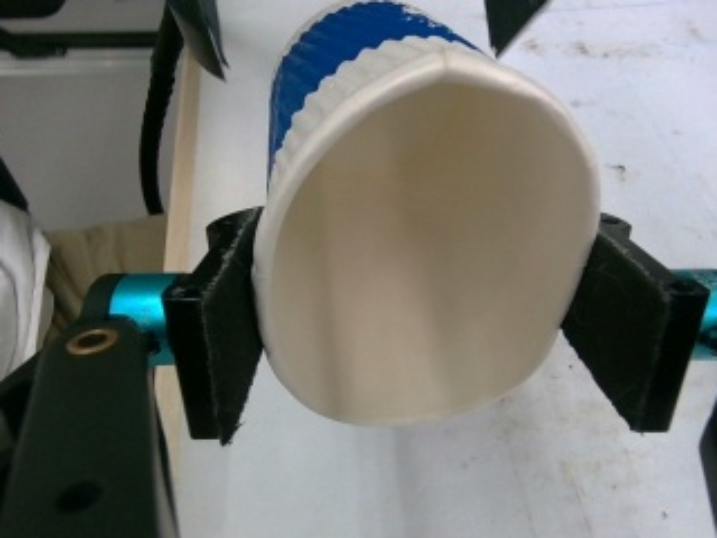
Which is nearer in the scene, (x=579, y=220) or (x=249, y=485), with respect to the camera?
(x=579, y=220)

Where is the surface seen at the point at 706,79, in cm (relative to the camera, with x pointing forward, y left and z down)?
(34.1, -25.3, -13.7)

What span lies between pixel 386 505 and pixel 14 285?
269mm

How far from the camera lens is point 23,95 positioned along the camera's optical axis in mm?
1309

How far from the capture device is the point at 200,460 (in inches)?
8.23

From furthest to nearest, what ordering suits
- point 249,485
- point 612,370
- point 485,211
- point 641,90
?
point 641,90 → point 249,485 → point 485,211 → point 612,370

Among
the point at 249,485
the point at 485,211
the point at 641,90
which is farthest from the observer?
the point at 641,90

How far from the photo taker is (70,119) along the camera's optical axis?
1.26 metres

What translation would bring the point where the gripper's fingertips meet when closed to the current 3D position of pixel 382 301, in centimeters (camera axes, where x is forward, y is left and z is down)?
(0.5, 0.7, 0.1)

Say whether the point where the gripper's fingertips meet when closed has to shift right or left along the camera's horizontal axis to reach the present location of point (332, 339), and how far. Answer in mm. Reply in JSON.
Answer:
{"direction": "left", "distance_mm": 18}

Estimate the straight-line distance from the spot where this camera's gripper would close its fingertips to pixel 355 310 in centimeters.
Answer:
1.4

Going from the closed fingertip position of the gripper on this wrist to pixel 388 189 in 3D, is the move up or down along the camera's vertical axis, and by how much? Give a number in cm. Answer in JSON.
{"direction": "up", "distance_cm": 2.8}

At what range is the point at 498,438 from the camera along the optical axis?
212 mm

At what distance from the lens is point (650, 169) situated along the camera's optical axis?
0.30 metres

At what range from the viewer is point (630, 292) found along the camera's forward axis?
0.08 metres

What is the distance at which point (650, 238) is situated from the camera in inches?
10.56

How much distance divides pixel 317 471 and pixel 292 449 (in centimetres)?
1.4

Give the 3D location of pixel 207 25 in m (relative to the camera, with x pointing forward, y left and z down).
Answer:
(0.108, 0.033, -0.054)

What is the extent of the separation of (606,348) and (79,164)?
1.33 metres

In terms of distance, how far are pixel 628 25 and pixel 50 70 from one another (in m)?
1.49

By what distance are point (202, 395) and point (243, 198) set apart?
0.22 meters

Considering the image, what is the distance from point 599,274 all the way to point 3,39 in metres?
1.73

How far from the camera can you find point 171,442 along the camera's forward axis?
8.36 inches

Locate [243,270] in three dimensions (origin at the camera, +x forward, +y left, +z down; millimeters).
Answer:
(84, 20, 0)

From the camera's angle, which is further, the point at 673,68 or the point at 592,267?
the point at 673,68

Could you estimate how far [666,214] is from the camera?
0.28 m

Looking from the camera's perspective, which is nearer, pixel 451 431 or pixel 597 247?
pixel 597 247
